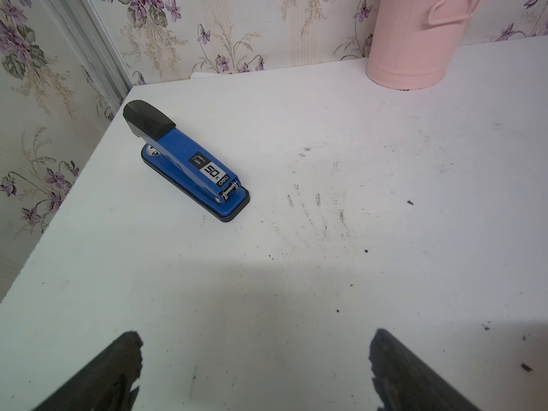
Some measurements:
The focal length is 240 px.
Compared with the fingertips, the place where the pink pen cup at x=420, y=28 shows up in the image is higher.
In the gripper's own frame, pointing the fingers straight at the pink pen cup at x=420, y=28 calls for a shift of 164 millimetres to the right and 131 millimetres up.
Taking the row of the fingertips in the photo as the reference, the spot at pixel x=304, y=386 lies below it.
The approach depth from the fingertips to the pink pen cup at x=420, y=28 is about 223 millimetres.
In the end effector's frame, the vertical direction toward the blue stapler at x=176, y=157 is up.
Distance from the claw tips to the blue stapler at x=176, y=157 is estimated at 163 millimetres.
